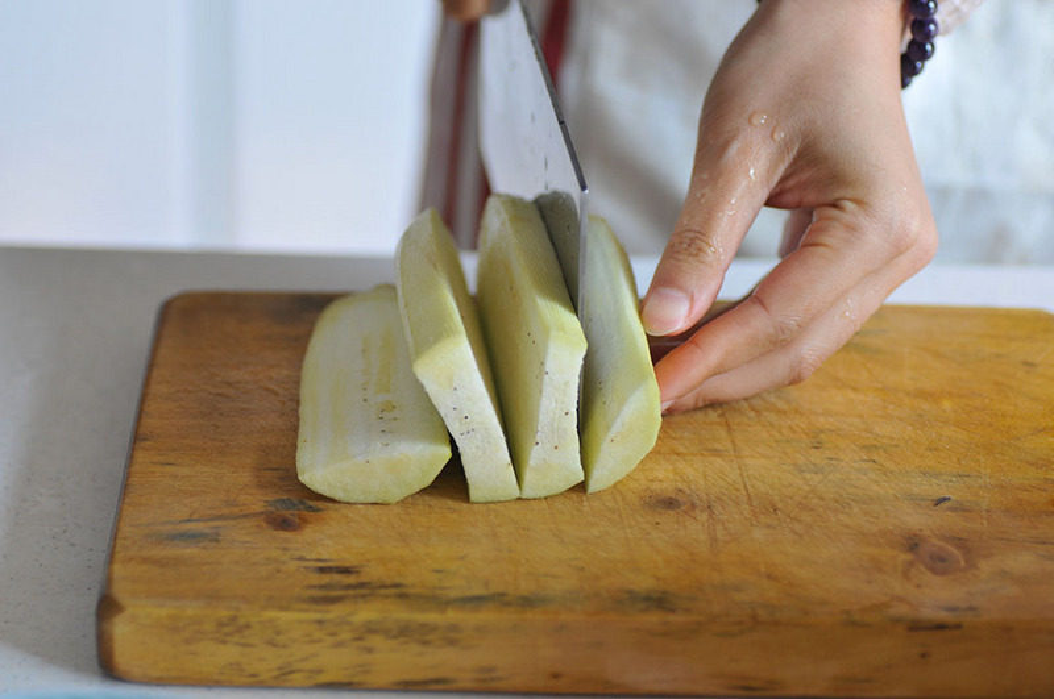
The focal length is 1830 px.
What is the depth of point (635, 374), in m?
0.479
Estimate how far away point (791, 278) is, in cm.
52.3
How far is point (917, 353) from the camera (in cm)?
58.1
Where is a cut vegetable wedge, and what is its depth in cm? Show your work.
Location: (530, 345)
Opposite edges: (506, 195), (554, 492)
Apparent size = √((554 − 506)² + (492 − 195)²) = 301 px
Physical size ≈ 8.0 cm
Depth = focal length × physical size / apparent size = 1830 × 8.0 / 301 = 48.6 cm
